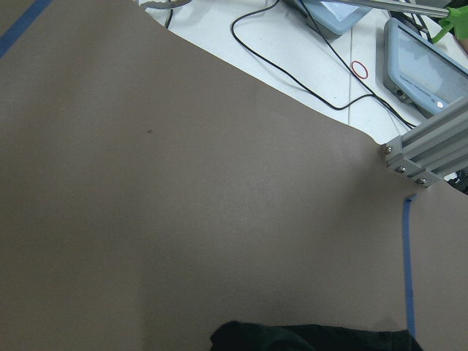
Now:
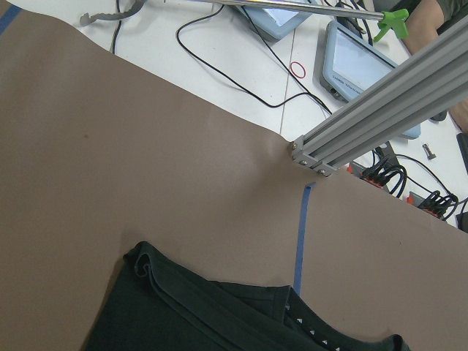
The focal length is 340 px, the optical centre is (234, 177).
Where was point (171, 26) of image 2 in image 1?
[225, 19]
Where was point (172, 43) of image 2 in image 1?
[227, 37]
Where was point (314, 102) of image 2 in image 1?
[380, 104]
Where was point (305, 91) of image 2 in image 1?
[369, 92]
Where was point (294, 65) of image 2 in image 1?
[355, 64]
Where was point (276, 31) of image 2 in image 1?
[336, 26]
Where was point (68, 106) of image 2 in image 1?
[127, 93]
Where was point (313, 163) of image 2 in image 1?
[414, 170]
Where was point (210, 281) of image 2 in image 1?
[310, 324]
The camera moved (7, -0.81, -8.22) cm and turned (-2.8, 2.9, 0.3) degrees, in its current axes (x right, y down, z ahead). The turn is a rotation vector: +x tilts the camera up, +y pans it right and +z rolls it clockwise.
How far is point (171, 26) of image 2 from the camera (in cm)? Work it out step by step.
In image 1: (225, 19)
Lens distortion: small
With the camera's turn undone = (225, 19) rotated by (2.8, -2.9, -0.3) degrees = (206, -2)
Disparity in x = 206 − 171 = 35 px
Pixels from centre = 206 − 234 = -28 px
Depth = (focal length × move right − pixels from centre × move ahead) / disparity = (340 × 7 − (-28) × (-8.22)) / 35 = (2380 − 230.16) / 35 = 2149.84 / 35 = 61.4 cm
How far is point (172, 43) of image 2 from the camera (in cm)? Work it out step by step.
In image 1: (227, 37)
Lens distortion: small
With the camera's turn undone = (227, 37) rotated by (2.8, -2.9, -0.3) degrees = (209, 17)
Disparity in x = 209 − 172 = 37 px
Pixels from centre = 209 − 234 = -25 px
Depth = (focal length × move right − pixels from centre × move ahead) / disparity = (340 × 7 − (-25) × (-8.22)) / 37 = (2380 − 205.5) / 37 = 2174.5 / 37 = 58.8 cm
